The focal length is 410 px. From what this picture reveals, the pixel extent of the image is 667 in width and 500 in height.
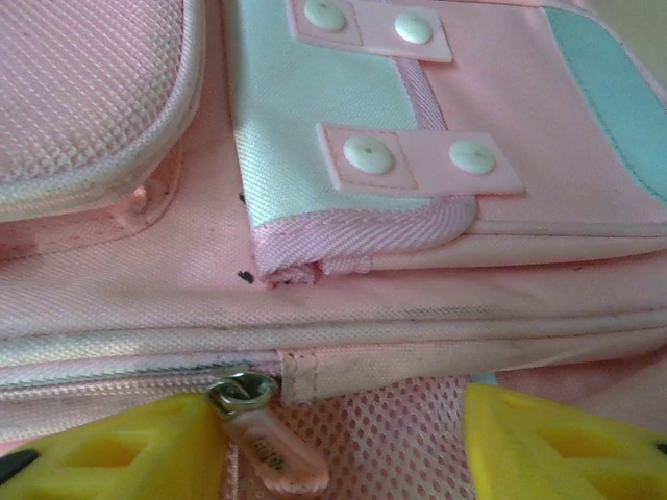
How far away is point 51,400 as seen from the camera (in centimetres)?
7.7

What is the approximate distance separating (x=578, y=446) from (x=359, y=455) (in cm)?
4.2

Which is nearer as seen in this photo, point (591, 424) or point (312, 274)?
point (591, 424)

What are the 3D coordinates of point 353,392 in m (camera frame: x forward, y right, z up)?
(0.091, 0.005, -0.031)

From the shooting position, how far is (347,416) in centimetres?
9.0

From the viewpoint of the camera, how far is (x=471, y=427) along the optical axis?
0.270ft

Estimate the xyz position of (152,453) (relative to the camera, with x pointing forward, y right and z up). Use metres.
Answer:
(0.062, -0.028, -0.030)

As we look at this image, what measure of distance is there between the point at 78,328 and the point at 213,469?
3.7 cm

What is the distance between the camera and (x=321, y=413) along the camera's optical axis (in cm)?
8.9

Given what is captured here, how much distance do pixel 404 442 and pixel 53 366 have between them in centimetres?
7.3

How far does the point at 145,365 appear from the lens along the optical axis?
3.06 inches

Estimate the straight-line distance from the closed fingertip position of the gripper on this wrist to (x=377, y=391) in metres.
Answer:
0.009

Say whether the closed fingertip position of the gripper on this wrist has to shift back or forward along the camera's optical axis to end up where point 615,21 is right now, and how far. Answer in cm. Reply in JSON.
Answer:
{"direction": "forward", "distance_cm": 17.5}

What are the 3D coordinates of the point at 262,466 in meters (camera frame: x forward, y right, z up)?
(0.075, -0.013, -0.039)

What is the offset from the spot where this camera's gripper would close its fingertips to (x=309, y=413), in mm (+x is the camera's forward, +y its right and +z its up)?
(-4, -7, 0)

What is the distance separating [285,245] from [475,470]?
5.9 centimetres

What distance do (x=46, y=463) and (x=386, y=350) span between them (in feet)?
0.203

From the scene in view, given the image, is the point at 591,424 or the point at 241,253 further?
the point at 241,253

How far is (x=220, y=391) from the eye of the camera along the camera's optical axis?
0.252 feet

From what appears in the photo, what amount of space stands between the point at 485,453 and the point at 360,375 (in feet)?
0.091

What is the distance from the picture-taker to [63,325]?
0.248 feet

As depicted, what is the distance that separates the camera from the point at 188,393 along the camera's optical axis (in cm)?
8.3

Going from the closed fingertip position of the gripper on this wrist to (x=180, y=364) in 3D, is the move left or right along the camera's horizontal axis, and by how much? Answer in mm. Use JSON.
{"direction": "left", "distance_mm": 32}

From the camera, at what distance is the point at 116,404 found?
8.2cm
